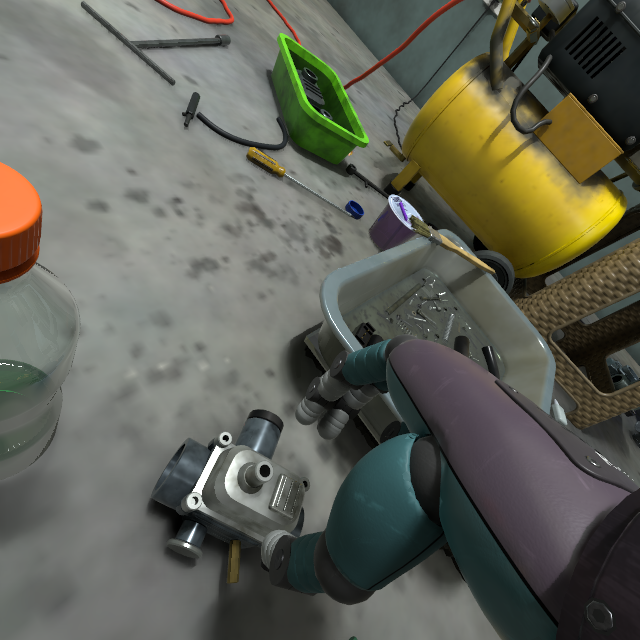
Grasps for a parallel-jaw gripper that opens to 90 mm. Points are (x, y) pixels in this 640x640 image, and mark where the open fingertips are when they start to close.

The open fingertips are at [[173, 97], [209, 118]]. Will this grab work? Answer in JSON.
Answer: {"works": true}

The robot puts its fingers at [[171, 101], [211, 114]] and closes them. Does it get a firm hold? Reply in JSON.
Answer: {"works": true}

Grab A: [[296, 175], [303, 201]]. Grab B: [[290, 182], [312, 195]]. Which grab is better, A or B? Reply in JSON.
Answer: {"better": "A", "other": "too_narrow"}

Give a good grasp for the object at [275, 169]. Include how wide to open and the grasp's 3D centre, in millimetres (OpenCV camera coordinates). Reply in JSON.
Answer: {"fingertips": [[290, 174], [309, 203]], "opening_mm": 60, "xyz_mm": [-31, -201, 530]}

